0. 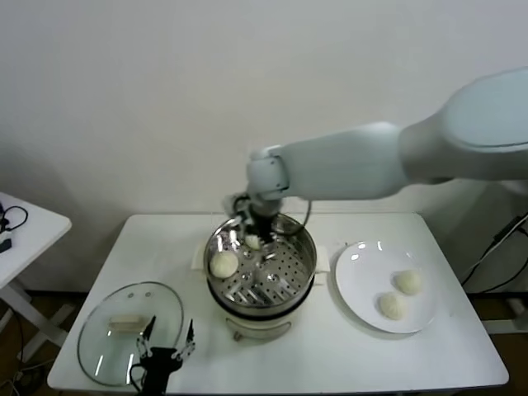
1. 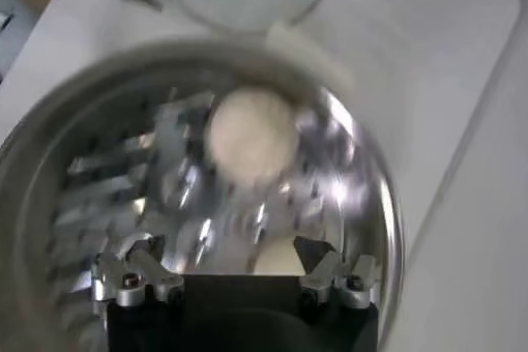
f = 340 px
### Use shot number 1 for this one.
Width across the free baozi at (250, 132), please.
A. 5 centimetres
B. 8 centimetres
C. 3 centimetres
B

